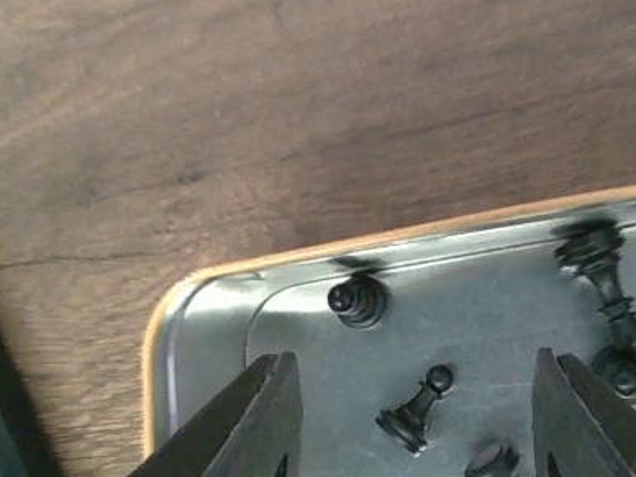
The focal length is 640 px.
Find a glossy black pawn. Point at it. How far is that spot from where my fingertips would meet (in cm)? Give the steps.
Where the fingertips would meet: at (415, 393), depth: about 9.5 cm
Glossy black pawn: at (402, 423), depth: about 17.1 cm
Forward = object depth - fingertip depth = 17.1 - 9.5 = 7.6 cm
Right of the fingertips: about -0.2 cm
Down from the fingertips: about 3.6 cm
Total distance = sqrt(forward^2 + right^2 + down^2) = sqrt(7.6^2 + (-0.2)^2 + 3.6^2) = 8.4 cm
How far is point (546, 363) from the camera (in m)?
0.087
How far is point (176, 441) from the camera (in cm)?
6.6
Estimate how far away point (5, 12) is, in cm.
26.6
